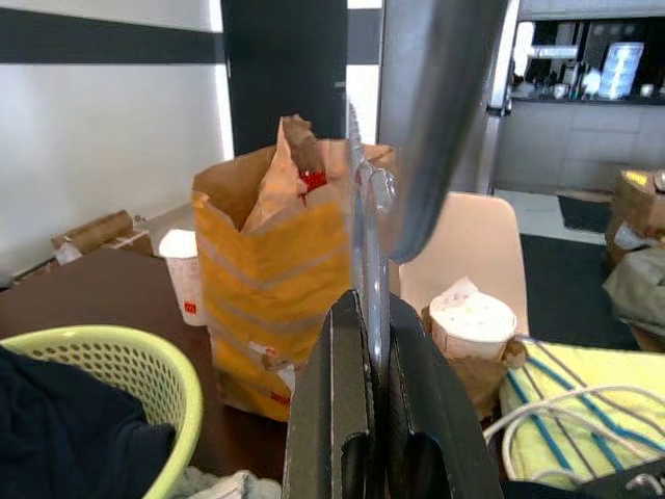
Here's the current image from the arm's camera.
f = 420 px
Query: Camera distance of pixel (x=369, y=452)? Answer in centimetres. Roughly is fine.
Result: 7 cm
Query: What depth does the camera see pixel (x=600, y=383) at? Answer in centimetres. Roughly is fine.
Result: 44 cm
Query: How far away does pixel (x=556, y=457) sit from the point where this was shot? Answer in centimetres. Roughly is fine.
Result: 37 cm
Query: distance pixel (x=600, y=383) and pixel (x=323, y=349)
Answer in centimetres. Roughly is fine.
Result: 48 cm
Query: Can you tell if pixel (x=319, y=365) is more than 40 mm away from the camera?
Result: yes
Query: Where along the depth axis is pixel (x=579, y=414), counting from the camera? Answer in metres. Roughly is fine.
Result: 0.40 m
